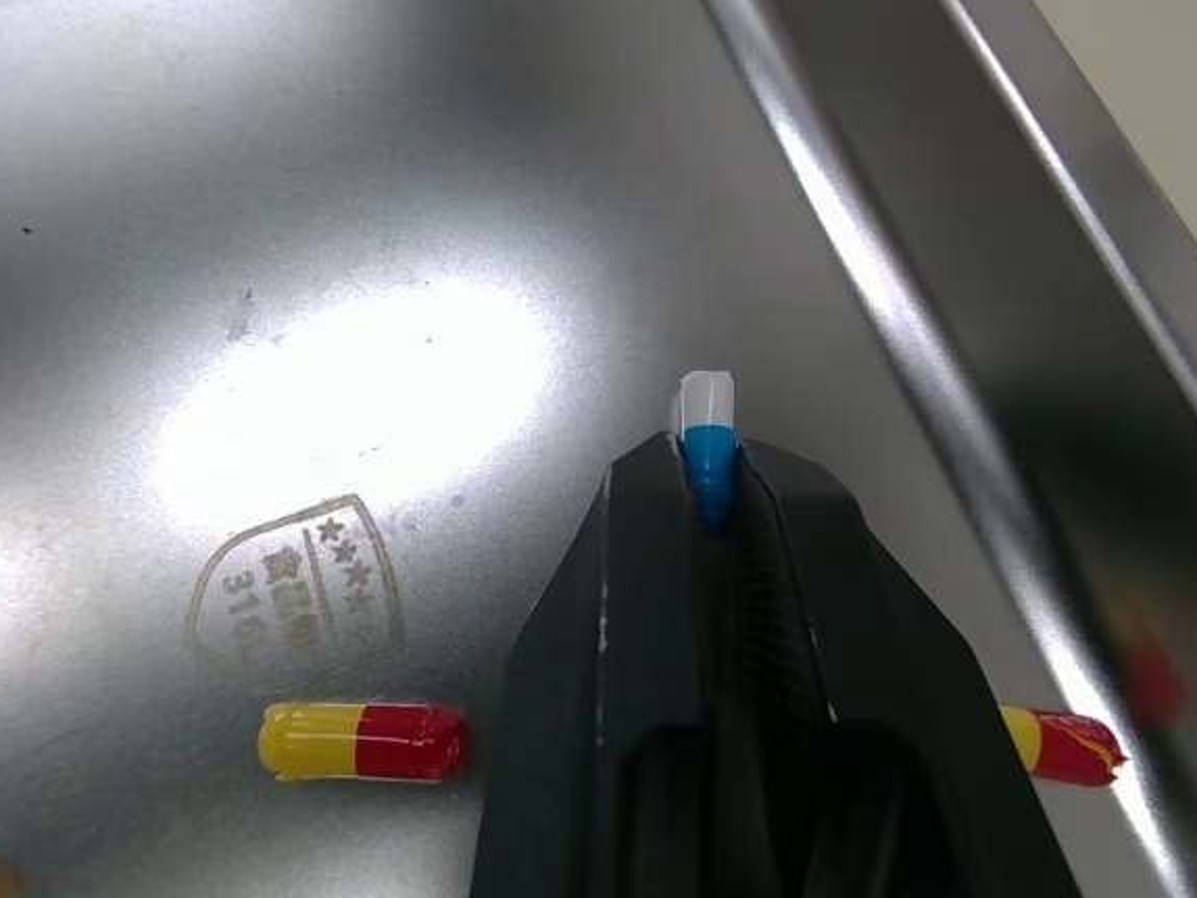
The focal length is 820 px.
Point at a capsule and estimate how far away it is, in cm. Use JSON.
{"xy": [305, 740], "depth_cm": 9.0}
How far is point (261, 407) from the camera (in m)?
0.112
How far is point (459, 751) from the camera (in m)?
0.093
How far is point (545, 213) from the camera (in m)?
0.126
